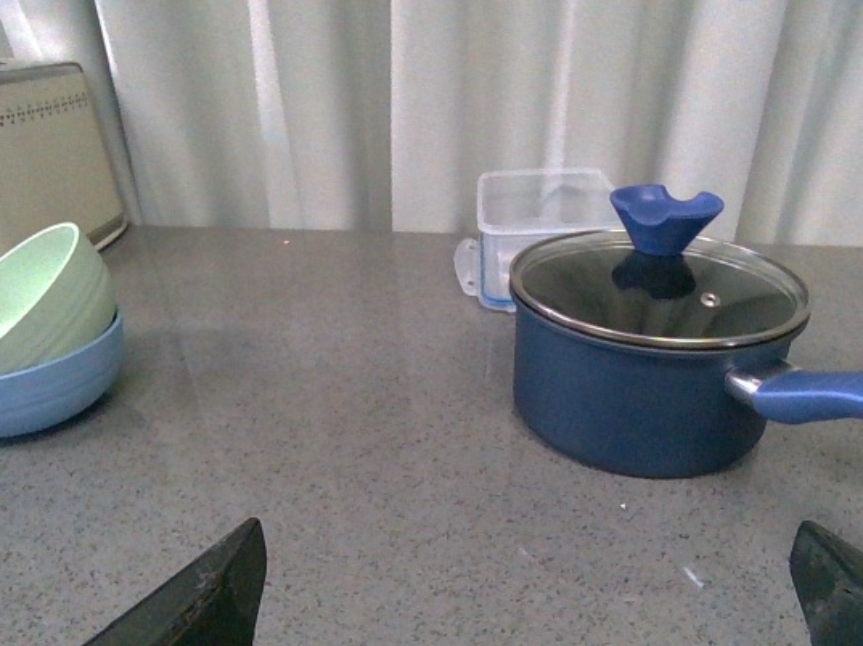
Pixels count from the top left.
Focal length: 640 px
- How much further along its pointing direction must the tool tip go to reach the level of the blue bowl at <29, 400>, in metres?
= 0.232
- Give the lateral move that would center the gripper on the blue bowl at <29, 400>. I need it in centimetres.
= 25.4 to the left
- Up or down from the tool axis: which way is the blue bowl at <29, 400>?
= down
